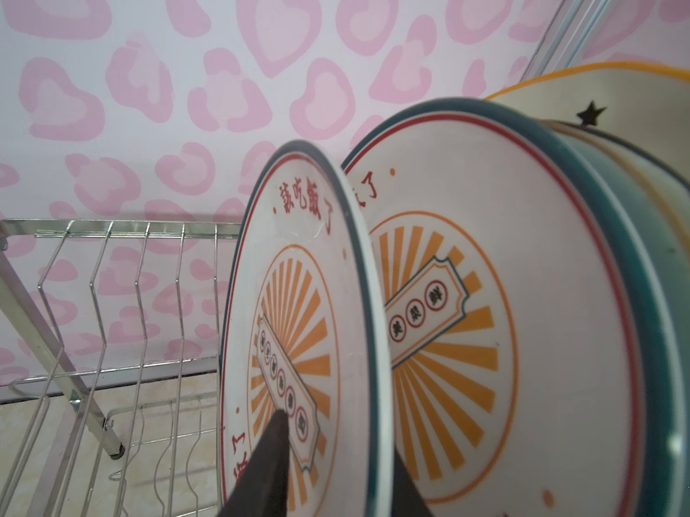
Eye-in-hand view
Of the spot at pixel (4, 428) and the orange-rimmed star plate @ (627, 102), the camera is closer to the orange-rimmed star plate @ (627, 102).
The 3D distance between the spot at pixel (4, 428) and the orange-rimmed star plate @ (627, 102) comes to 0.647 metres.
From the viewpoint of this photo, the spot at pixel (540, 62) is 0.339 metres away.
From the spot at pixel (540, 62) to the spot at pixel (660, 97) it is 0.279 metres.
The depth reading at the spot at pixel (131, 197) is 0.294 metres.
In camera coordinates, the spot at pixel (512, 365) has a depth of 0.099 metres.
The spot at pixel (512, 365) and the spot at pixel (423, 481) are 0.062 metres apart.
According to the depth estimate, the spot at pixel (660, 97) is 0.121 metres from the camera.
